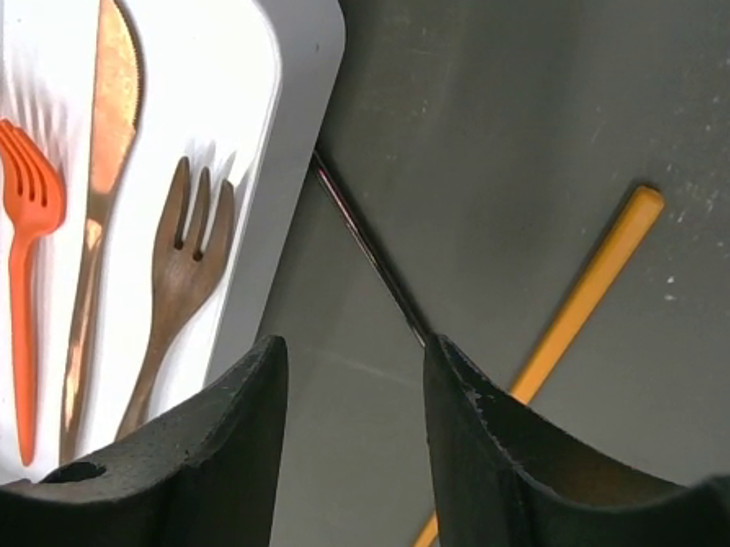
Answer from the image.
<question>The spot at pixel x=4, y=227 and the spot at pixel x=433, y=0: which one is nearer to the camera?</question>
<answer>the spot at pixel x=433, y=0</answer>
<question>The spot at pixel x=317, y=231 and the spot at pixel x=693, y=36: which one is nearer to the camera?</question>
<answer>the spot at pixel x=693, y=36</answer>
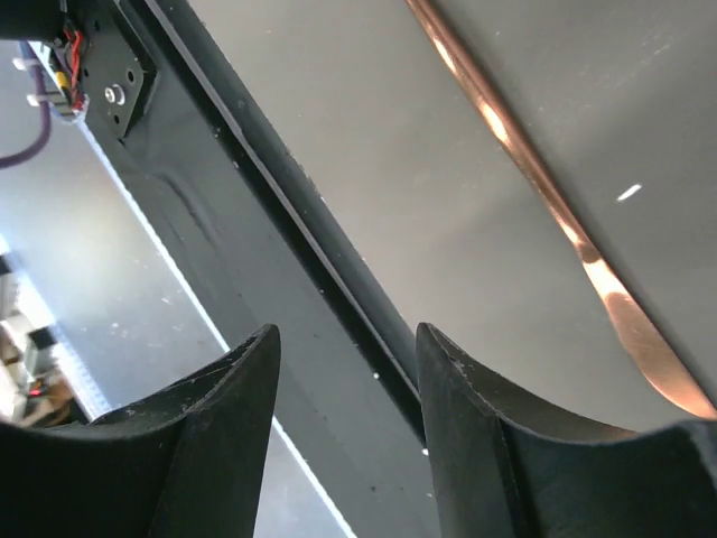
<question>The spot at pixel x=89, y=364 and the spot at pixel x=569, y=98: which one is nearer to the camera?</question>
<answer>the spot at pixel x=569, y=98</answer>
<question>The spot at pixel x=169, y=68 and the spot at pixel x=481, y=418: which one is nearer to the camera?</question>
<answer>the spot at pixel x=481, y=418</answer>
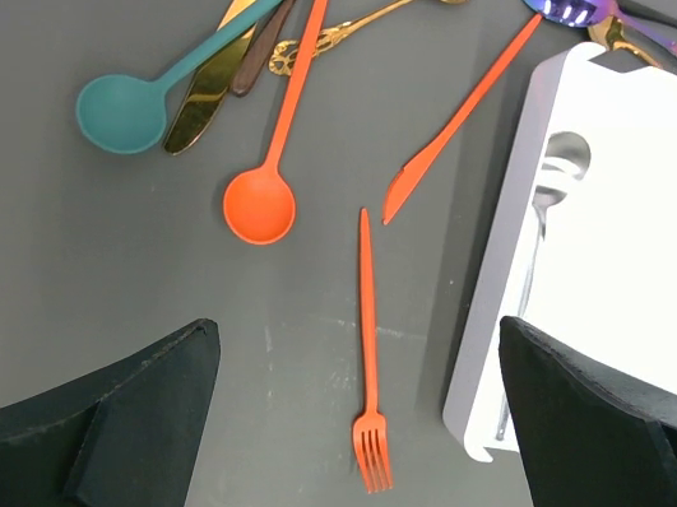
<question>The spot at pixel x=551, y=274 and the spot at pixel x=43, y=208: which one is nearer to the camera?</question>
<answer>the spot at pixel x=43, y=208</answer>
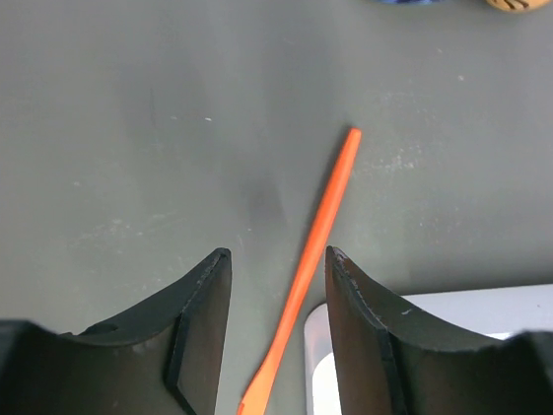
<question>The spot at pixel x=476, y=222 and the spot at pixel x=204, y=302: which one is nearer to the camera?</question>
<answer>the spot at pixel x=204, y=302</answer>
